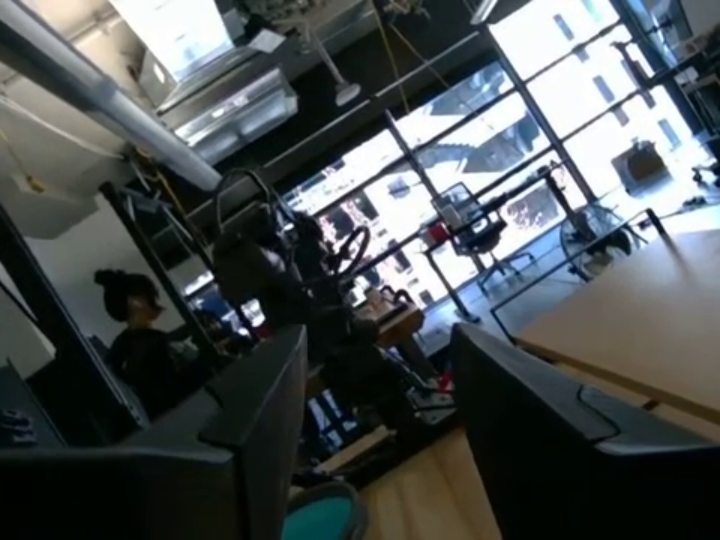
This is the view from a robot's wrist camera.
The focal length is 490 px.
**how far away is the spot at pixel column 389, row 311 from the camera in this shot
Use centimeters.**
196.7

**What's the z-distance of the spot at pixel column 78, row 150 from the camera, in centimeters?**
360.2

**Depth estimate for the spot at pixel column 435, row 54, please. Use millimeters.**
4349

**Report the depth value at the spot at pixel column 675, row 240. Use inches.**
19.3

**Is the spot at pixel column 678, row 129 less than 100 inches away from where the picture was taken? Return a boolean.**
False

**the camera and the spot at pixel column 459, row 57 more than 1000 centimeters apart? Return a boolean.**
False

